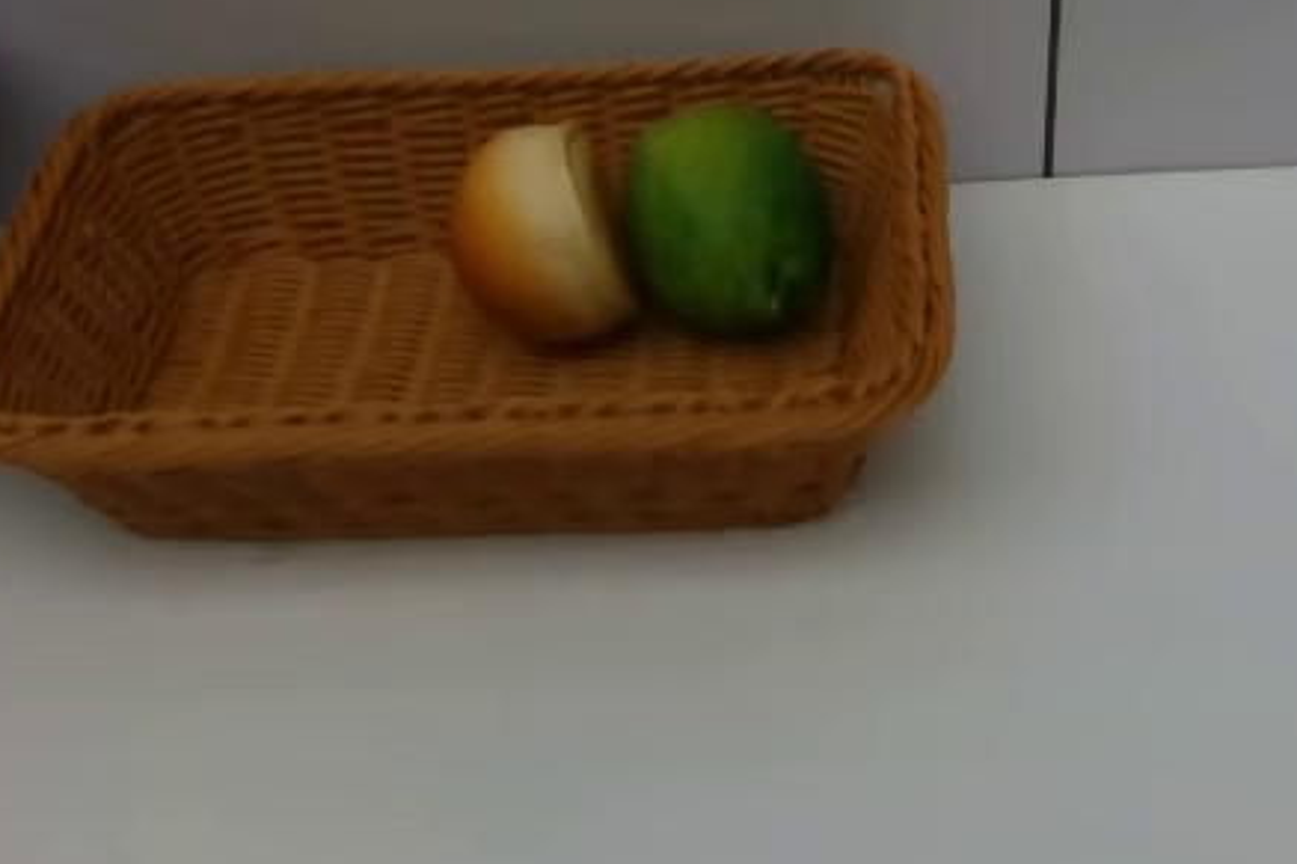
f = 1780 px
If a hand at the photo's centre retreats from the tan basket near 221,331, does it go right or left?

right

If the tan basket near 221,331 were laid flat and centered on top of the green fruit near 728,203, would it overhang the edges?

yes

